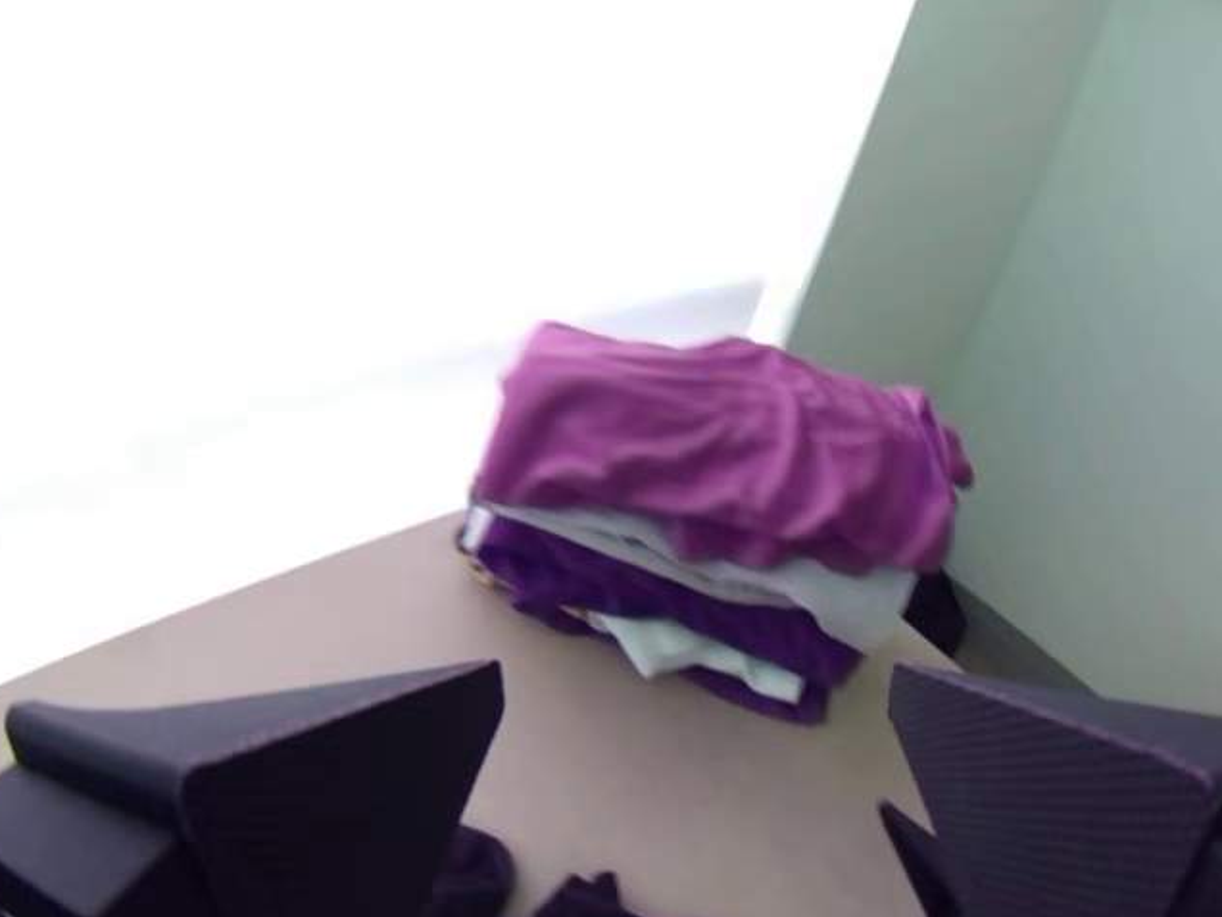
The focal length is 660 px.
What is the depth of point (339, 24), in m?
0.318
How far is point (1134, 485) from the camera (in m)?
1.439
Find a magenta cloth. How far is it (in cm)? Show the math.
Location: (786, 462)
Edges: (503, 389), (952, 517)
Apparent size = √((952 - 503)² + (517 - 389)²) = 467 px
Actual size ≈ 30.9 cm
Depth = focal length × actual size / apparent size = 660 × 30.9 / 467 = 43.7 cm
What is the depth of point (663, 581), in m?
0.452
